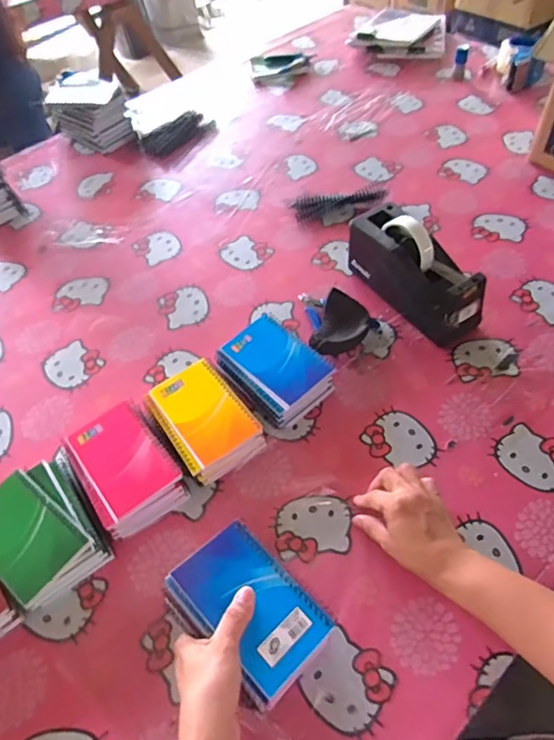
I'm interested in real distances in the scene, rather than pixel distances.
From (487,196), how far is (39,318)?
76.6 cm

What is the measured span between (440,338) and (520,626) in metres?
0.368

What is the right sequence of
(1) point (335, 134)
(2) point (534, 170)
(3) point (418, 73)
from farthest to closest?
(3) point (418, 73)
(1) point (335, 134)
(2) point (534, 170)

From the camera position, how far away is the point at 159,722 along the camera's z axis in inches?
18.20

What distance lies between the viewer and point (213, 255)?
84.4cm

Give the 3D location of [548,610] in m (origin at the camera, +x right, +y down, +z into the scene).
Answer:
(0.217, 0.191, 0.410)

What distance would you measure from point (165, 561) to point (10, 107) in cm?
150.8

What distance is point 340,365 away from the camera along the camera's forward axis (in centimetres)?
68.3

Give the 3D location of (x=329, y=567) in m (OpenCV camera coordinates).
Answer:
(0.055, 0.206, 0.536)

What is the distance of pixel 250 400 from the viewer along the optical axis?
0.657 m

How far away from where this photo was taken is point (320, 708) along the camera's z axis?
0.461 metres

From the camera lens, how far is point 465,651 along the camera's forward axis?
481mm

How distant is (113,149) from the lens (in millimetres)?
1062

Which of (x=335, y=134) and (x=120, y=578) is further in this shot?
(x=335, y=134)

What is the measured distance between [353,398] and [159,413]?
0.796ft

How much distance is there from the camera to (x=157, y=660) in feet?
1.612

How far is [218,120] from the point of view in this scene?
3.565ft

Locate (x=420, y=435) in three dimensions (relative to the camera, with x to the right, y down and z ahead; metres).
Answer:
(0.172, 0.078, 0.614)

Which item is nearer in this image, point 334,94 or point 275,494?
point 275,494

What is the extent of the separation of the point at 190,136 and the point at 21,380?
642 millimetres

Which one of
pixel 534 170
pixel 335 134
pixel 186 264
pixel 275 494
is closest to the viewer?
pixel 275 494

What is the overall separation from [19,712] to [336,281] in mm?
636

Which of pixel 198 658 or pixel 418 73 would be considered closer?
pixel 198 658
